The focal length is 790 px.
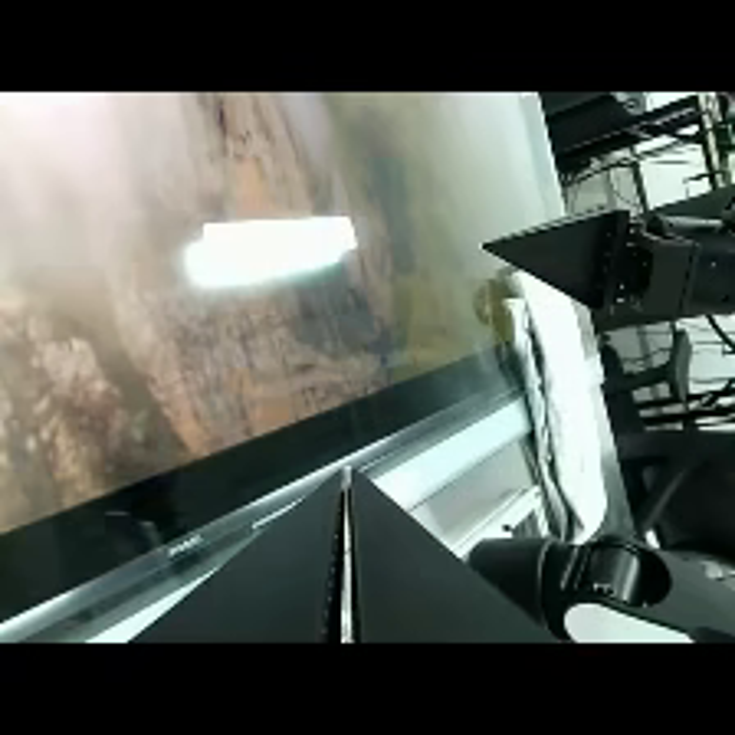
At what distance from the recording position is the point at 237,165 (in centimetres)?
57.1

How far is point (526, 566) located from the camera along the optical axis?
0.668 metres

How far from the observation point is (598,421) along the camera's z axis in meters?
1.102

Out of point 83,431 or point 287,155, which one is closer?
point 83,431

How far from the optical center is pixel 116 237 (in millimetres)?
471

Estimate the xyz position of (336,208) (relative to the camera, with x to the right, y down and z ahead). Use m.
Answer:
(-0.005, -0.145, 0.667)

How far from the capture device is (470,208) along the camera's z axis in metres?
0.880

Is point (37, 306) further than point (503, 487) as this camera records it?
No

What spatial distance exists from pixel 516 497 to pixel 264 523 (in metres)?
0.387

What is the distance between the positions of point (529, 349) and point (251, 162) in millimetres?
447

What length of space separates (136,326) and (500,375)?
1.661 ft

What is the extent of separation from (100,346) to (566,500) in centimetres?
64.4

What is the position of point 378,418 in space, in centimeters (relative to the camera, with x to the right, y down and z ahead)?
(3.1, 3.3, 67.4)

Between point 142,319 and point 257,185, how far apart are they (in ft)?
0.538

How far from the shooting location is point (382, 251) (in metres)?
0.717

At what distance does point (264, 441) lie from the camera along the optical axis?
1.809 feet

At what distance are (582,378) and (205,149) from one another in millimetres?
612

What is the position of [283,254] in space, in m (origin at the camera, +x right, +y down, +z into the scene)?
(-0.045, -0.096, 0.600)

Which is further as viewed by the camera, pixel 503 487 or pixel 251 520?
pixel 503 487

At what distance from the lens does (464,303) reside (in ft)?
2.743

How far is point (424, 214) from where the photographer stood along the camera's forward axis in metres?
0.791
